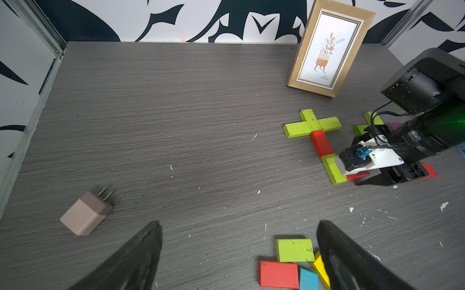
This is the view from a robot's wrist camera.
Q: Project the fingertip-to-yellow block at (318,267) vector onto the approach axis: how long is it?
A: ~8.3 centimetres.
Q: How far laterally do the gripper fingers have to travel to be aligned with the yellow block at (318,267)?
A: 13.2 centimetres to the right.
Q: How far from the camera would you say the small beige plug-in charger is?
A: ~24.5 centimetres.
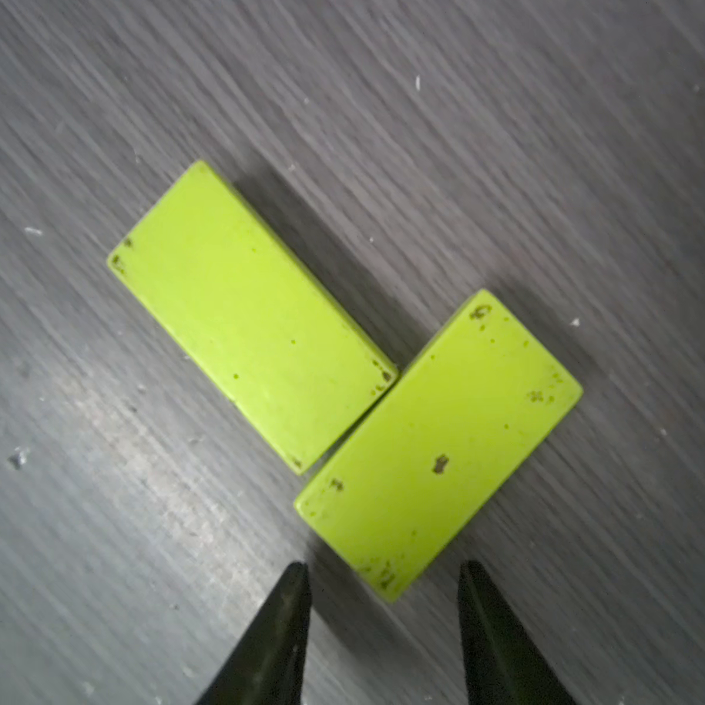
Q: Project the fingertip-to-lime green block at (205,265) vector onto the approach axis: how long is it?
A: ~1.8 centimetres.
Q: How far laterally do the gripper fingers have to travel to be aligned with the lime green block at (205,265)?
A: 4.0 centimetres to the left.
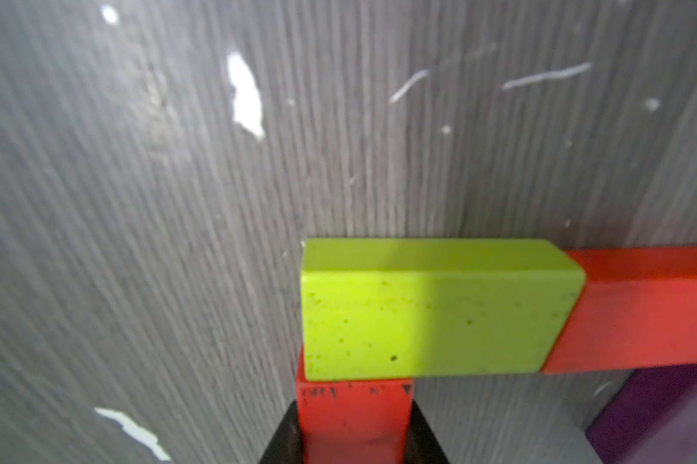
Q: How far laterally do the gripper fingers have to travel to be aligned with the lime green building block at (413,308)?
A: 1.1 centimetres to the right.
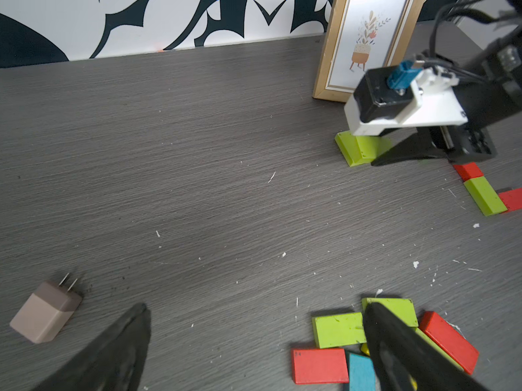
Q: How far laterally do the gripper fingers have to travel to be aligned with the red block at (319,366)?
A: 7.2 centimetres to the right.
